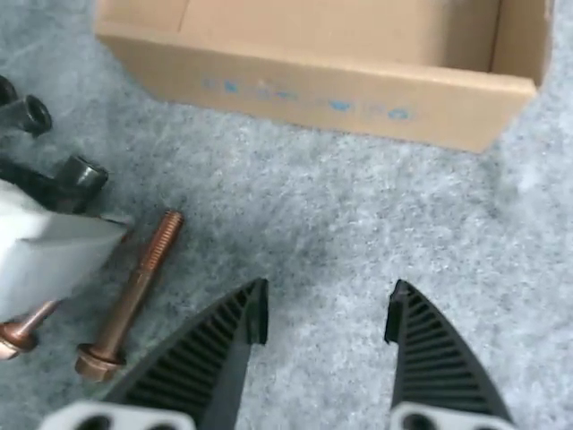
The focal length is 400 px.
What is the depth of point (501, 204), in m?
0.167
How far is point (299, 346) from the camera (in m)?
0.163
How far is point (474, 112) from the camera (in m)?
0.139
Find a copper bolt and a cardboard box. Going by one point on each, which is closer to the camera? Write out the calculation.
Copper bolt: pixel (133, 292), depth ≈ 16.8 cm
Cardboard box: pixel (332, 84), depth ≈ 14.2 cm
Depths: 14.2 < 16.8
Answer: cardboard box
